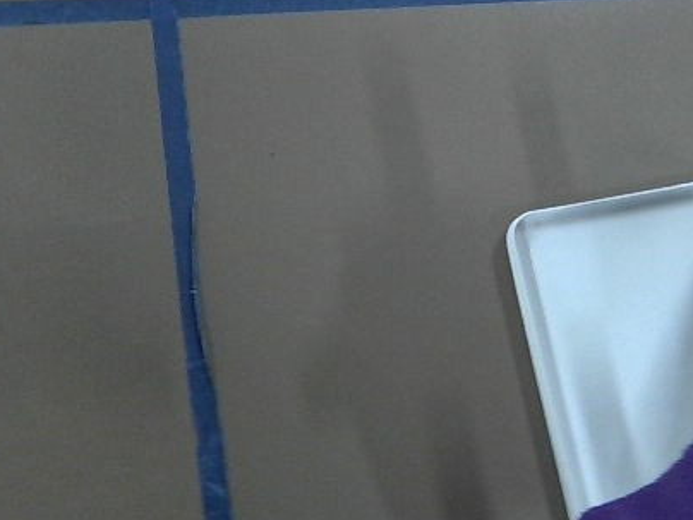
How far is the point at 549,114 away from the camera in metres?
0.322

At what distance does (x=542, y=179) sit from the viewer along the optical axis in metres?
0.318

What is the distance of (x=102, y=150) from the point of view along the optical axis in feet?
0.994

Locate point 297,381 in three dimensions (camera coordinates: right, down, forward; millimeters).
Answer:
(-18, 45, 301)

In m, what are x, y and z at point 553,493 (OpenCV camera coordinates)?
(0.080, 0.090, 0.305)

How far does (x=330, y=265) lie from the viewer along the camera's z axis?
1.008 ft

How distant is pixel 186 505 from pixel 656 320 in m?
0.194

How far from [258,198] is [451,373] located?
10.0 cm

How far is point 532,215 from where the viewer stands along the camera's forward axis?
1.034 ft

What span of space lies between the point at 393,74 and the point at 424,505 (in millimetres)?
167

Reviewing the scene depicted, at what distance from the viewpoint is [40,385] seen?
0.961 ft

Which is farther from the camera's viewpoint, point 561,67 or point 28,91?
point 561,67

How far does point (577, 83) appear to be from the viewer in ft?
1.064

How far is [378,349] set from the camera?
0.305 meters

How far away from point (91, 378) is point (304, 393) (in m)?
0.075

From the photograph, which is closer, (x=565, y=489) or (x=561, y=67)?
(x=565, y=489)

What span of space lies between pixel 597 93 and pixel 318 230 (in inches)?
5.16

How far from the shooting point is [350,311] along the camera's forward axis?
0.306 metres

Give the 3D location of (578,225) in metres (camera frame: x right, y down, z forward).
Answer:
(0.094, -0.014, 0.317)

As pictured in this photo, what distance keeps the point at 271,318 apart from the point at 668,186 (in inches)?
6.76

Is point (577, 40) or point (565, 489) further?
point (577, 40)
